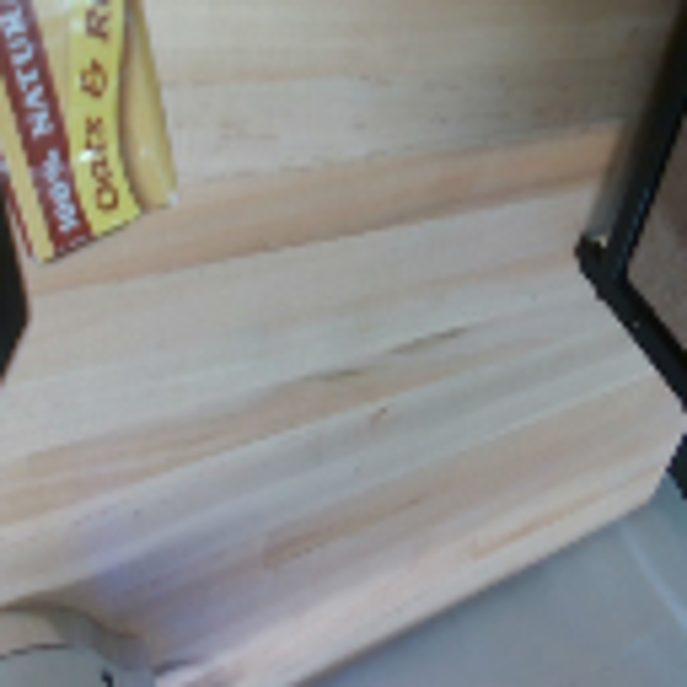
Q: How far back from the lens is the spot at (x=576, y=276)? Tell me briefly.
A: The z-distance from the camera to the spot at (x=576, y=276) is 50.2 cm.
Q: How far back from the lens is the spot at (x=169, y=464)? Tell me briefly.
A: The z-distance from the camera to the spot at (x=169, y=464) is 39.1 cm.
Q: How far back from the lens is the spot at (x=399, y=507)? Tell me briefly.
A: The z-distance from the camera to the spot at (x=399, y=507) is 54.0 cm.
